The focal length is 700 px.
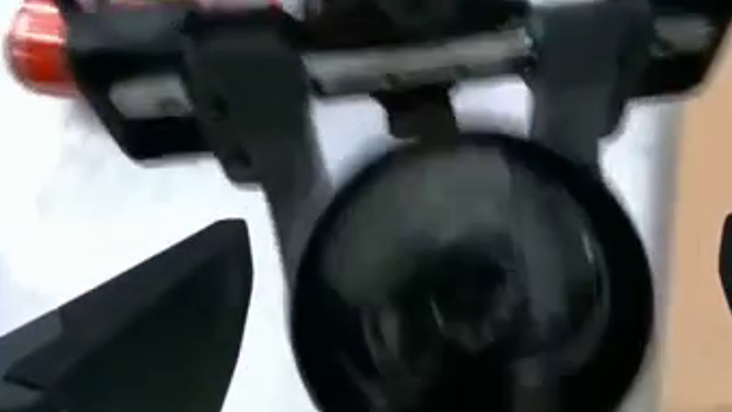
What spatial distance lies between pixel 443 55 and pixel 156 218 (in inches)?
11.11

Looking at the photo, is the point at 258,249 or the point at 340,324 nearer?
the point at 340,324

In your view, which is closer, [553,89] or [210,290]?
[210,290]

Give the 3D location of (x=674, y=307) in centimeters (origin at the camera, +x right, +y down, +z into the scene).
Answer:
(13.7, 4.5, 30.6)

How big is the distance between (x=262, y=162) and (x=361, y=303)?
3.08 inches

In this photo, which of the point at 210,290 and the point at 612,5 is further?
the point at 612,5

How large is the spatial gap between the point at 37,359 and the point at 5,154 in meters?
0.447

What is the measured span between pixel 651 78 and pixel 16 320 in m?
0.382

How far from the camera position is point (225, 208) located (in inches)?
16.47

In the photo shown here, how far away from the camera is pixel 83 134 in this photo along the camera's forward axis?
0.455 metres

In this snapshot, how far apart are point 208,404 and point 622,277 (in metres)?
0.062

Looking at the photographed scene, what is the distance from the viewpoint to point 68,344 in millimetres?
69

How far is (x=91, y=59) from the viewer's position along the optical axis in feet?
0.584

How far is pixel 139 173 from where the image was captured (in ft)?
1.436

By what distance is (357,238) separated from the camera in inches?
4.30

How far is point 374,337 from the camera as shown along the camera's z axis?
0.108m

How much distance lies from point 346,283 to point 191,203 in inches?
13.03

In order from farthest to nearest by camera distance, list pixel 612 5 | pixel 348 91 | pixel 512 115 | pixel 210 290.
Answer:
pixel 512 115 → pixel 348 91 → pixel 612 5 → pixel 210 290

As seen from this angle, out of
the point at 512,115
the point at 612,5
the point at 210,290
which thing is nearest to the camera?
the point at 210,290

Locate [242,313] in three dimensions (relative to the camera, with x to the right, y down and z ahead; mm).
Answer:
(-18, 16, 107)

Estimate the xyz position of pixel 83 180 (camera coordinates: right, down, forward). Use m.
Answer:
(-0.173, -0.017, 0.445)

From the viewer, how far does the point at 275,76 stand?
17.4cm

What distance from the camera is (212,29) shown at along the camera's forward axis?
0.180 m
